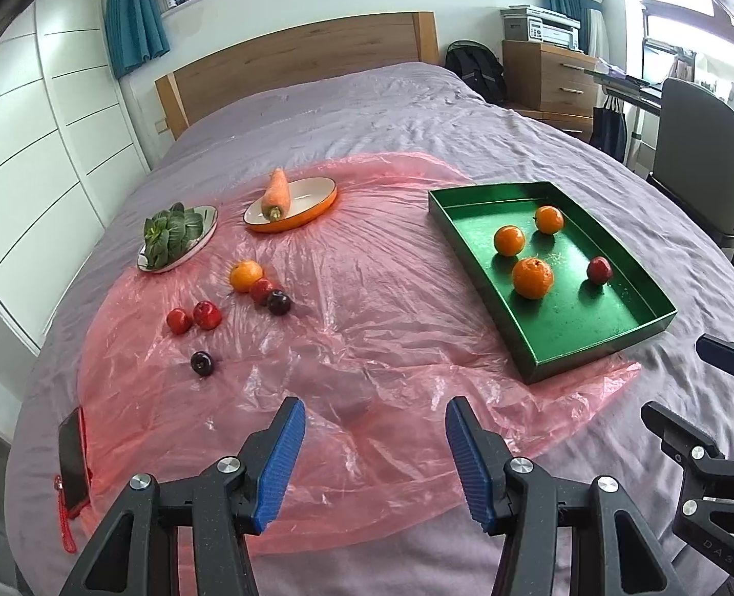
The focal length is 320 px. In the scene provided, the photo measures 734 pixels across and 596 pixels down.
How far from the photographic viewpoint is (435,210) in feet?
1.365

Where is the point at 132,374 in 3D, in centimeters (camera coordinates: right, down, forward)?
(-29.5, 8.8, 30.5)

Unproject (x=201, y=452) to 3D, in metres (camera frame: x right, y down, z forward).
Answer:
(-0.155, 0.139, 0.235)

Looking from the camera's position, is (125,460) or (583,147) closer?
(125,460)

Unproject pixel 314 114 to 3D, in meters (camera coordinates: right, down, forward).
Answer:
(-0.195, -0.686, 1.022)

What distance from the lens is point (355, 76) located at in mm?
1191

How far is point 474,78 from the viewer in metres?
1.323

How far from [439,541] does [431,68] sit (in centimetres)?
173.2

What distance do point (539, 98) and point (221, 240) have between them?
1731 mm

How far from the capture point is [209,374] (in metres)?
0.304

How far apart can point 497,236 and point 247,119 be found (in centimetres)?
126.4

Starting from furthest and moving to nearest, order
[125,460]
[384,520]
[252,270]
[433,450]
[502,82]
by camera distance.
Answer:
[502,82], [252,270], [125,460], [433,450], [384,520]

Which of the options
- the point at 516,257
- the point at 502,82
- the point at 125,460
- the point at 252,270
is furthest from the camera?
the point at 502,82

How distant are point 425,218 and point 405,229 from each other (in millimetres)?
43

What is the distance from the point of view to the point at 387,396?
244 millimetres

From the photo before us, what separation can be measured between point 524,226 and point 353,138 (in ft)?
1.811

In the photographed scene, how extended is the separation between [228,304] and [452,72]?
158.2cm

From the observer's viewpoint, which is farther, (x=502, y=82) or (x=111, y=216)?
(x=502, y=82)

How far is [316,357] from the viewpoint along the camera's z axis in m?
0.288

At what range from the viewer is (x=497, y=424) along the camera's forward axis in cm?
20.1

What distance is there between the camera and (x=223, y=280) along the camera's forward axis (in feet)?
1.360

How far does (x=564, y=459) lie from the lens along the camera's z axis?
0.184 meters
